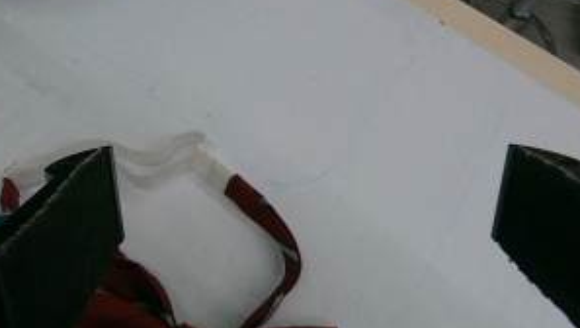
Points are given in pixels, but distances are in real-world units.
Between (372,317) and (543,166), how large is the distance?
0.147 m

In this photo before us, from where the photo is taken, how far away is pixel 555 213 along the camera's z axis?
0.083 metres

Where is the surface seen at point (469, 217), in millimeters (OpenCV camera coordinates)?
(103, 31, 253)

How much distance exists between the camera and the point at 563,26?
1520 mm

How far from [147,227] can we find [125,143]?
0.050 m

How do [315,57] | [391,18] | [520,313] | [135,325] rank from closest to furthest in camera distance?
[135,325], [520,313], [315,57], [391,18]

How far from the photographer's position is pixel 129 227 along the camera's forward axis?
20.6 centimetres

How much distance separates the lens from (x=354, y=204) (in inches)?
9.46

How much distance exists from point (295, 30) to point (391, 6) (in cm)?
8.7

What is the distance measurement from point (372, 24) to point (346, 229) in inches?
6.53

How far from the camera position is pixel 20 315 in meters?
0.059

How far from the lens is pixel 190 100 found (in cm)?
24.9

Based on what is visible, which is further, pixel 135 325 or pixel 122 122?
pixel 122 122

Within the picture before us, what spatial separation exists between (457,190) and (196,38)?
0.622 feet

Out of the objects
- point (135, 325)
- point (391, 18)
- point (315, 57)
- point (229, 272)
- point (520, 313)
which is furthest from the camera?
point (391, 18)

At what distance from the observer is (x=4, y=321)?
5.6 centimetres

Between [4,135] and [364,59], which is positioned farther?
[364,59]

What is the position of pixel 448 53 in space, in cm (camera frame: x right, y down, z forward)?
(11.6, -8.2, 31.8)

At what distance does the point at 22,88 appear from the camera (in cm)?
22.8

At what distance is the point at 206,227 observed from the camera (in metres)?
0.215

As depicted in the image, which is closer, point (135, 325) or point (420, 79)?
point (135, 325)

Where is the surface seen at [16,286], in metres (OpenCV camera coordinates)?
(-0.039, 0.017, 0.058)

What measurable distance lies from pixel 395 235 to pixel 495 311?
62mm
